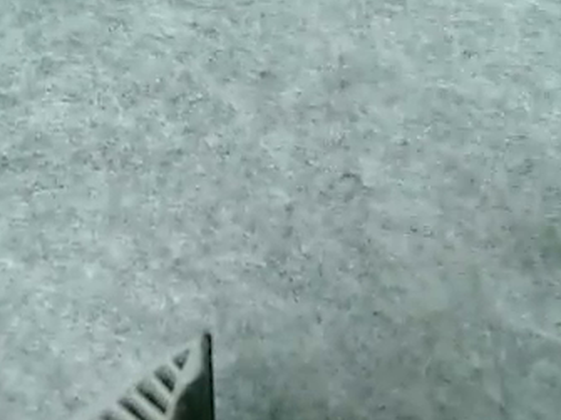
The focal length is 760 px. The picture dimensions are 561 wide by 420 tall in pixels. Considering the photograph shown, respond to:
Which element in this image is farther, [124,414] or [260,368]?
[260,368]

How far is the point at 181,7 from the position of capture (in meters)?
0.213

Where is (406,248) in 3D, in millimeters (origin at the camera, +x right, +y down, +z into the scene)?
(33, 10, 197)

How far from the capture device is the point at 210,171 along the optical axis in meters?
0.195

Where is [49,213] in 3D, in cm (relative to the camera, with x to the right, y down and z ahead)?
(-5.6, 0.1, 18.3)

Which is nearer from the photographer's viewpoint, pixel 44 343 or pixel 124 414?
pixel 124 414

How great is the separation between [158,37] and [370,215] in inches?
2.96

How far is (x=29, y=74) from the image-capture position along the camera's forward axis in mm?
196

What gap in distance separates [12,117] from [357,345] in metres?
0.103

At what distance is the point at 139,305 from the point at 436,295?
0.075m

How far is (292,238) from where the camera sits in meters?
0.192

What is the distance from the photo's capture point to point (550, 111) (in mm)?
221

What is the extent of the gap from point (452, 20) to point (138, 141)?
0.331 feet

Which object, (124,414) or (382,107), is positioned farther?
(382,107)

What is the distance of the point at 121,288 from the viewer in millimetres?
180

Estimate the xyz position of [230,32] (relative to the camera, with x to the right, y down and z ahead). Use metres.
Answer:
(-0.014, -0.049, 0.212)

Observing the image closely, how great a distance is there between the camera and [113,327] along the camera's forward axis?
0.176 meters

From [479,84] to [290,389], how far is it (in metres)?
0.104

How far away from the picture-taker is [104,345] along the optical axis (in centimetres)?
17.4

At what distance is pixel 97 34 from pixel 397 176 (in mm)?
89

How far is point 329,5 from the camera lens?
222mm
